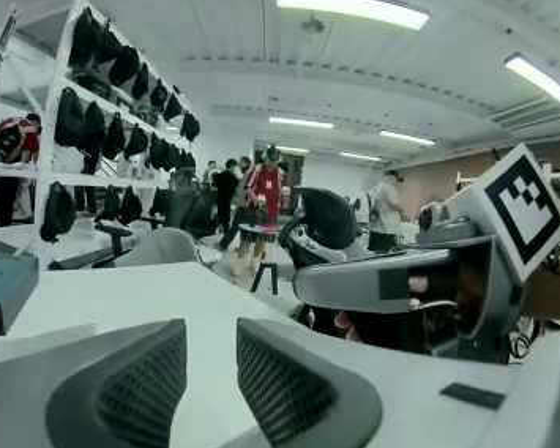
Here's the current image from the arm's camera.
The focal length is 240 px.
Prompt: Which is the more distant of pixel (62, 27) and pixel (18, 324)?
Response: Pixel (62, 27)

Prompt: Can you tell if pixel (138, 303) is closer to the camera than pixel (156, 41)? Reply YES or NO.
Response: YES

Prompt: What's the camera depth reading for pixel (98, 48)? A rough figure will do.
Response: ~701 millimeters

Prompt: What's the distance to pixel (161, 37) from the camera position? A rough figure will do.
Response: ~2183 millimeters

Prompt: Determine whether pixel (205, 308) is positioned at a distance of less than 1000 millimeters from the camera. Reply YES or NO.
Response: YES

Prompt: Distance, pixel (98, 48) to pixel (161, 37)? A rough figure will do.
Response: ~2201 millimeters

